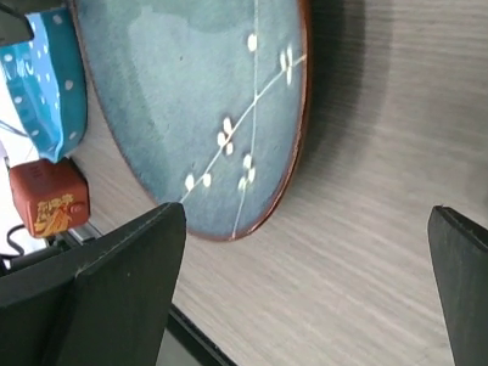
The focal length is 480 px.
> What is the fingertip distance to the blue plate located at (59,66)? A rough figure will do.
Roughly 32 cm.
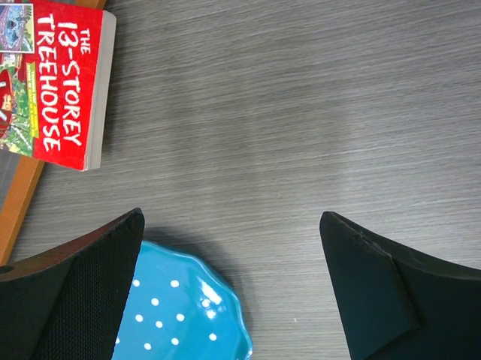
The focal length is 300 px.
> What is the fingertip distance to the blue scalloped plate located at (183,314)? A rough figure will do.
Roughly 20 cm.
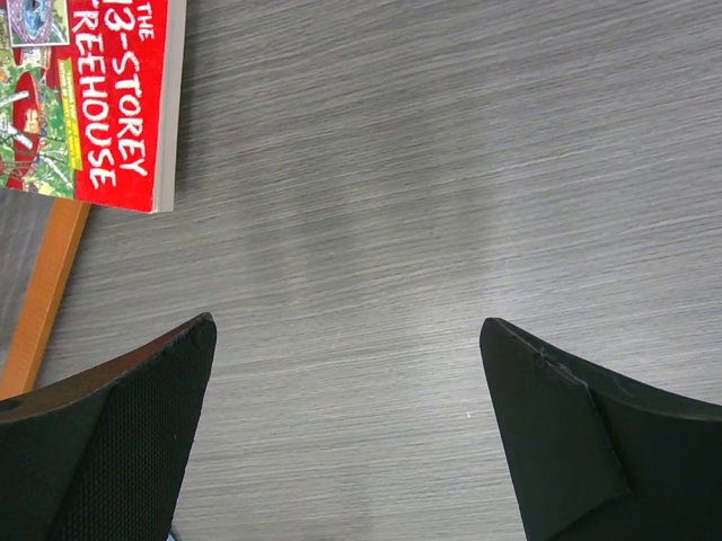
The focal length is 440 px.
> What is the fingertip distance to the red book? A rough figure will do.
Roughly 22 cm.
